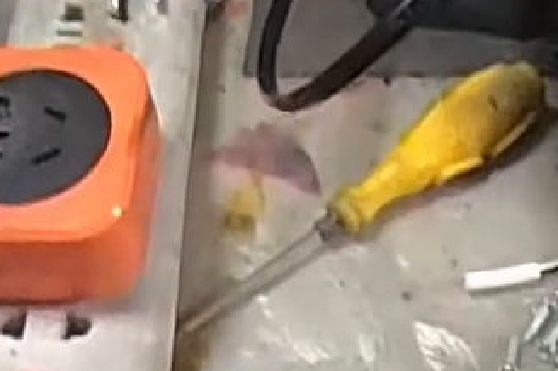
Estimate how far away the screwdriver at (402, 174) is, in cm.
31.5
